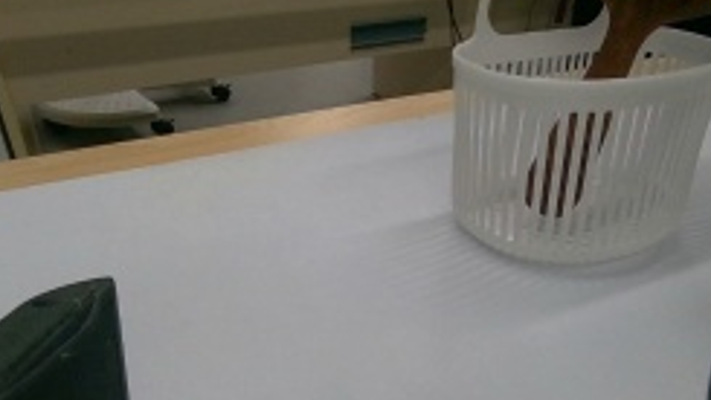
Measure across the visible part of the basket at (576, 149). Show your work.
True span ≈ 12.0 cm
Edges: (454, 68), (701, 145)
Apparent span = √((701 − 454)² + (145 − 68)²) = 259 px
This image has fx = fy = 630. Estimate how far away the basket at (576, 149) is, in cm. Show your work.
Depth = focal length × true span ÷ apparent span = 630 × 12.0 ÷ 259 = 29.2 cm
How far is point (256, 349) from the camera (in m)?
0.267
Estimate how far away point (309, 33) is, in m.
1.486
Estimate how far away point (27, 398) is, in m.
0.066
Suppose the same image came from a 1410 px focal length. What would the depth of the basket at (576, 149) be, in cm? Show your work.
Depth = focal length × true span ÷ apparent span = 1410 × 12.0 ÷ 259 = 65.3 cm
